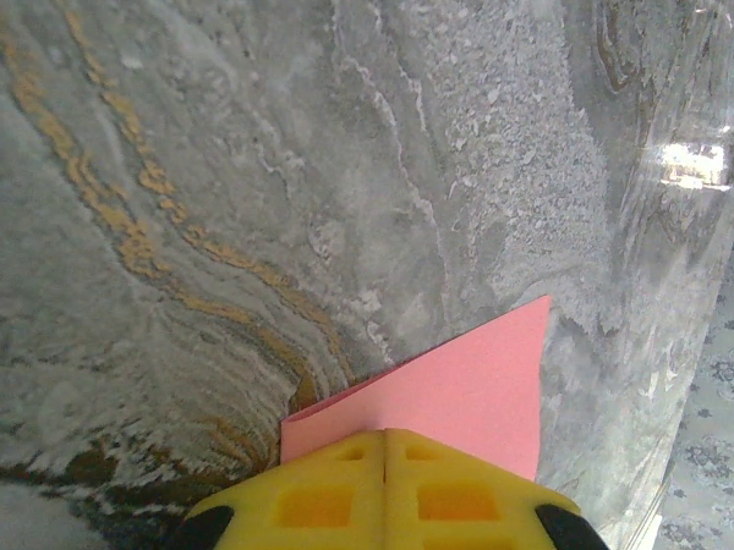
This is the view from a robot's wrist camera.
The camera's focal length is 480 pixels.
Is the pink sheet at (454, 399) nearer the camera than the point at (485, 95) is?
No.
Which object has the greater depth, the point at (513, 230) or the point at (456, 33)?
The point at (513, 230).
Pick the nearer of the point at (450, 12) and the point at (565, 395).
The point at (450, 12).
